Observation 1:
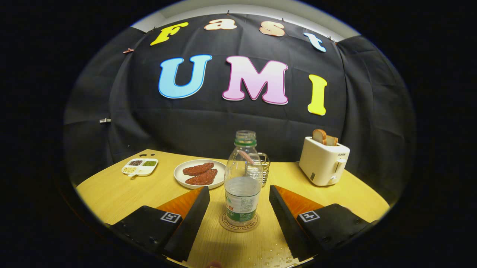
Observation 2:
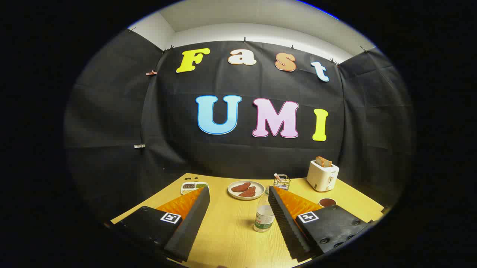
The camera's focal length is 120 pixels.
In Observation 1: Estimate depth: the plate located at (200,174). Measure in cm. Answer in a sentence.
I'd estimate 42.3 centimetres.
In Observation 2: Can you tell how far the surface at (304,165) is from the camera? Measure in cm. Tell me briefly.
Close to 86.4 centimetres.
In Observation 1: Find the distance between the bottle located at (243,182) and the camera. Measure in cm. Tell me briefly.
About 15.4 centimetres.
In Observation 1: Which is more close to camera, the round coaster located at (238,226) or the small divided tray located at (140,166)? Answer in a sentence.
Pretty sure it's the round coaster.
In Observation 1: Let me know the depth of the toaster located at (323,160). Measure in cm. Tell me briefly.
Looks like 32.7 centimetres.
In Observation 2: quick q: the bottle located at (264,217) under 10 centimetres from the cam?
No.
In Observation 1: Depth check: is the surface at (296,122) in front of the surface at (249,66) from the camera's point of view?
No.
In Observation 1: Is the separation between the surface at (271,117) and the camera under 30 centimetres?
No.
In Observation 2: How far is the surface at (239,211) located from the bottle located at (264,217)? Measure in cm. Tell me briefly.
Roughly 21.2 centimetres.
